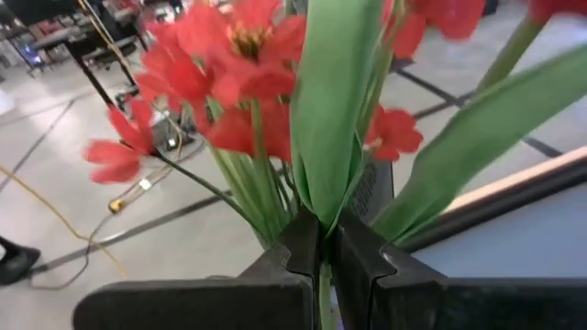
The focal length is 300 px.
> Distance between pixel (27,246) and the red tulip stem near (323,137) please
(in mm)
2761 mm.
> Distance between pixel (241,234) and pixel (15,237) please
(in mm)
1861 mm.
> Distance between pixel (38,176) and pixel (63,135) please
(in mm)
836 mm.
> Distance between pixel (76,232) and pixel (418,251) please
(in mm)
2376 mm.
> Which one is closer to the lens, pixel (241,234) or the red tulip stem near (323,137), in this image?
The red tulip stem near (323,137).
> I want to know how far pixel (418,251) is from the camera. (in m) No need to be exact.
0.33 m.
